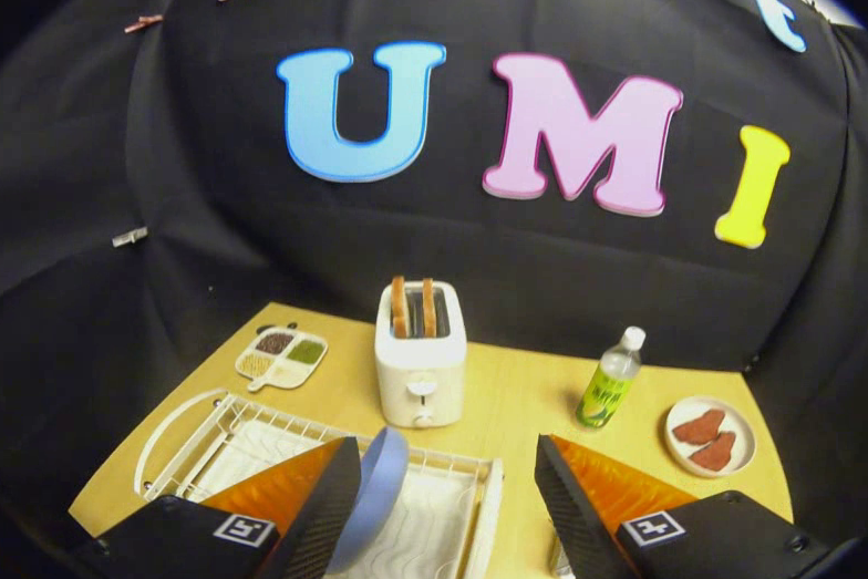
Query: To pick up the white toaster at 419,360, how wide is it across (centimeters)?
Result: 11.0
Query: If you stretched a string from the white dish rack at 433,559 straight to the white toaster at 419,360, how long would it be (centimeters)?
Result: 28.1
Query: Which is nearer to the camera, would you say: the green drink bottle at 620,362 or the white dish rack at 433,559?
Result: white dish rack
